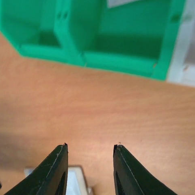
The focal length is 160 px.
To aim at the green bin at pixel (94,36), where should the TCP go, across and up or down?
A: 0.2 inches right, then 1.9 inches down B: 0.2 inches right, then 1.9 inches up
B
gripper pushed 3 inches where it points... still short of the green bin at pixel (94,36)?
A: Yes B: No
A
